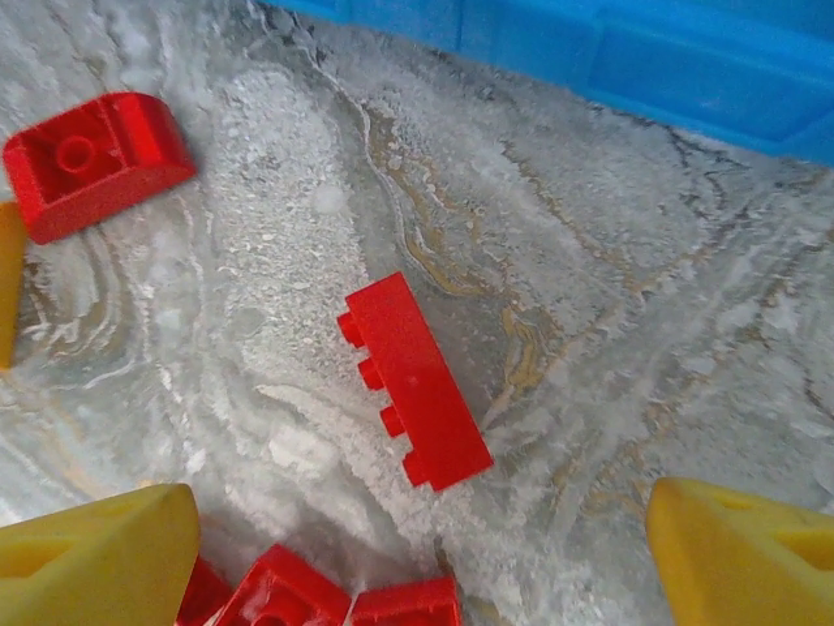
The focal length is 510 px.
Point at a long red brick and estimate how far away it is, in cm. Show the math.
Pixel: (413, 381)
Opposite edges: (363, 287), (457, 482)
Apparent size = sqrt((457 - 363)^2 + (482 - 287)^2) = 216 px
Real size ≈ 6.4 cm
Depth = focal length * real size / apparent size = 510 * 6.4 / 216 = 15.1 cm
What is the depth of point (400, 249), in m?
0.188
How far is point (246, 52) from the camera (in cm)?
20.4
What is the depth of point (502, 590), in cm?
16.7
